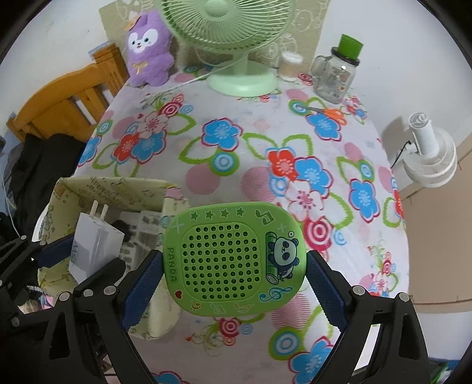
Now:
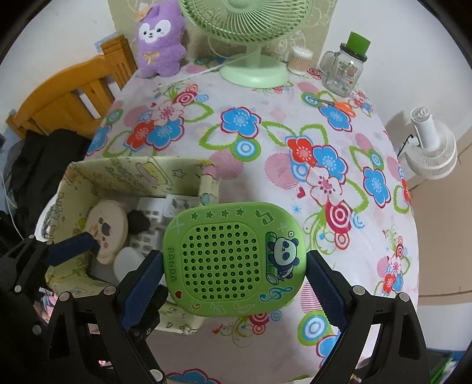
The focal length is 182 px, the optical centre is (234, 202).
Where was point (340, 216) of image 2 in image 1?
[319, 233]
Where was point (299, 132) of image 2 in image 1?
[281, 144]
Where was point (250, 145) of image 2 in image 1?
[229, 158]
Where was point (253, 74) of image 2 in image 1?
[240, 82]
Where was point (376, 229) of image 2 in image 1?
[360, 245]
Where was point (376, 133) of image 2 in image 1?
[368, 142]
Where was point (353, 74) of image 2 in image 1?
[346, 79]
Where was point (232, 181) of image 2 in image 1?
[207, 197]
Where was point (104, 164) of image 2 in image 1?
[85, 182]
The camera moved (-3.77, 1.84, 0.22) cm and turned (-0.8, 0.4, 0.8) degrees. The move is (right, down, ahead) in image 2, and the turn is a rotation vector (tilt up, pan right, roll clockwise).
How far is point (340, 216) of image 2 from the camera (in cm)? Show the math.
Same point in image 1: (319, 233)
Lens distortion: too large to triangulate
Estimated depth ≈ 24.7 cm
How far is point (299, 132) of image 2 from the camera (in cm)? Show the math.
Same point in image 1: (281, 144)
Lens distortion: too large to triangulate
Estimated depth ≈ 30.1 cm
